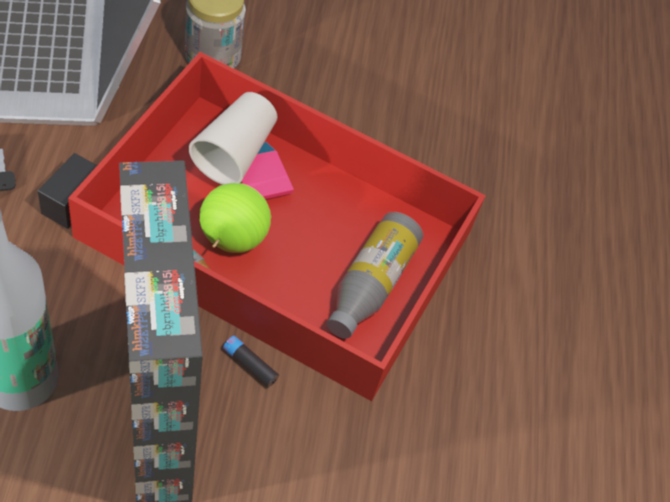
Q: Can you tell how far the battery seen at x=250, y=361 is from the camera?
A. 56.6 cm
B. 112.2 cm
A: B
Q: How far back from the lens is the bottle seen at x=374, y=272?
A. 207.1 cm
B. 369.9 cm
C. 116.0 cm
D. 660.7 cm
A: C
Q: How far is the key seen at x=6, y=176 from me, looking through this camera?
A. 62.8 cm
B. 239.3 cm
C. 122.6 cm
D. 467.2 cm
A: C
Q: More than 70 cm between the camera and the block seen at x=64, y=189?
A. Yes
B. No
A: A
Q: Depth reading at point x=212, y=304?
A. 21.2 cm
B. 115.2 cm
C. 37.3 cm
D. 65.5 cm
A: B
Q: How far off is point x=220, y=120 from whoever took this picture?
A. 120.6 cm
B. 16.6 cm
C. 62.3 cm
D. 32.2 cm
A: A
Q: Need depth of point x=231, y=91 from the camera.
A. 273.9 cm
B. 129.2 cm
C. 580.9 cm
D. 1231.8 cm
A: B
